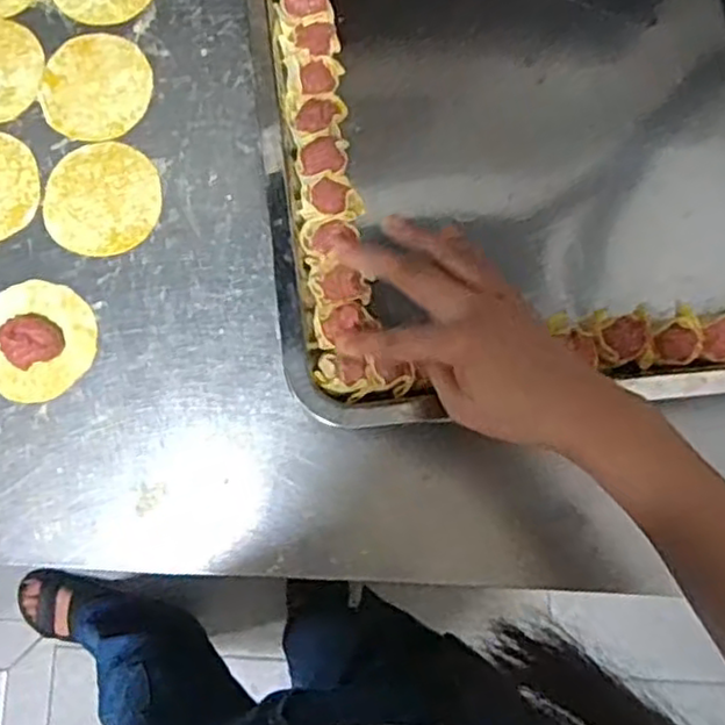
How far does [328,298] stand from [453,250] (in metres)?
0.092

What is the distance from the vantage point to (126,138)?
53.0cm

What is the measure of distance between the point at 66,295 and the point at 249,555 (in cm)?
21.3

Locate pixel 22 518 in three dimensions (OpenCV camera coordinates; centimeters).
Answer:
(-22.0, 10.1, 46.9)

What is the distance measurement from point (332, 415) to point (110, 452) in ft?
0.491

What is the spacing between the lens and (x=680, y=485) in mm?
416

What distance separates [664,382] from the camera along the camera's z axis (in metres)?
0.496

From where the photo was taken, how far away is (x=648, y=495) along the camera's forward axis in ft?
1.373

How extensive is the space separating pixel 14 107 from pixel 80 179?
0.249ft

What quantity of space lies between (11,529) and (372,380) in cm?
24.8

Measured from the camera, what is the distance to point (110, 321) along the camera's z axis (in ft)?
1.655

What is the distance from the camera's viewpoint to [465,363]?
42.6 centimetres

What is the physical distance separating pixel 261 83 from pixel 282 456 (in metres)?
0.245

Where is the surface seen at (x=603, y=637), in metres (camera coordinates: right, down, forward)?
(0.142, 0.170, 0.522)

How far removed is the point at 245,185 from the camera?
1.758 ft

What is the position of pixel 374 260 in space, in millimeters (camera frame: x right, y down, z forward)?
(3, -59, 454)

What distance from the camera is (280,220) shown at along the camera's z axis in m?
0.484

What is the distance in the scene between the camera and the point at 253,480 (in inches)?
19.69
